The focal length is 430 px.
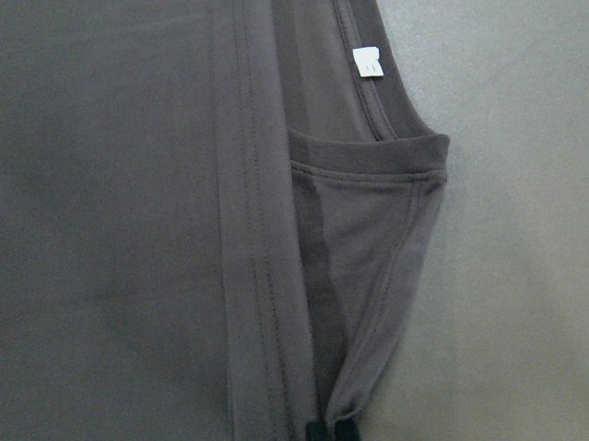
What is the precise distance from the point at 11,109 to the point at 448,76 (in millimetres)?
236

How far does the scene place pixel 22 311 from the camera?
0.635 ft

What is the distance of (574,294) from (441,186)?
69 millimetres

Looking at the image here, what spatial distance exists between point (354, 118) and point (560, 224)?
4.11 inches

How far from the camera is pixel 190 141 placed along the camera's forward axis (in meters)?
0.218

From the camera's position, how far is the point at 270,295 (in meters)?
0.181

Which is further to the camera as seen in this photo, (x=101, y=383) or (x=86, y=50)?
(x=86, y=50)

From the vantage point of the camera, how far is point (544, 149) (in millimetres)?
198

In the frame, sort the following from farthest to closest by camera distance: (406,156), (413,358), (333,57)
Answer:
(333,57)
(406,156)
(413,358)

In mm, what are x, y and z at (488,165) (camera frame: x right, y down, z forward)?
(90, -26, 198)

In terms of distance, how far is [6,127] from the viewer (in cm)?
23.2

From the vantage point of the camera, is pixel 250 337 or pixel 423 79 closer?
pixel 250 337

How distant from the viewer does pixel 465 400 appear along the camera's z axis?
0.540ft

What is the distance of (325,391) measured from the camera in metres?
0.169

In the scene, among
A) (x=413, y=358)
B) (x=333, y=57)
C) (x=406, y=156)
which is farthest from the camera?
(x=333, y=57)

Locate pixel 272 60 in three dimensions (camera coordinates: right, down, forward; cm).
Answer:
(-1.2, -8.6, 22.9)

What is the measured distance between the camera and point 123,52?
0.242 metres

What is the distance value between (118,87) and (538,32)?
22.6 cm

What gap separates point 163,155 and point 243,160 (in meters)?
0.043

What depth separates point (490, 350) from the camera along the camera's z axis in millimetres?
170

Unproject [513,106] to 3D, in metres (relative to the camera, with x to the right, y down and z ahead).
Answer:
(0.107, -0.056, 0.207)

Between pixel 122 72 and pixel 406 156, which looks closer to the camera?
pixel 406 156
